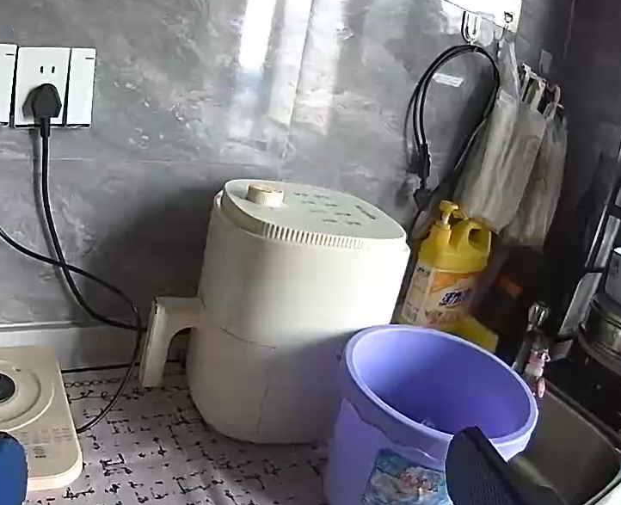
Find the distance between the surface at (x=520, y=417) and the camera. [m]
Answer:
About 0.459 metres from the camera.
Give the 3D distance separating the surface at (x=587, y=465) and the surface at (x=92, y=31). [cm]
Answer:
roughly 93.6 centimetres
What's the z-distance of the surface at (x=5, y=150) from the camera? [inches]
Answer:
Somewhere near 19.6 inches.
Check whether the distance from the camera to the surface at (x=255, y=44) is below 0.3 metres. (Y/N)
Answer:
N.
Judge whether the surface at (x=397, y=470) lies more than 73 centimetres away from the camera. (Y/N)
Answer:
N.
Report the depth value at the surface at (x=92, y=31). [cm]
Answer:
50.1 centimetres or so.
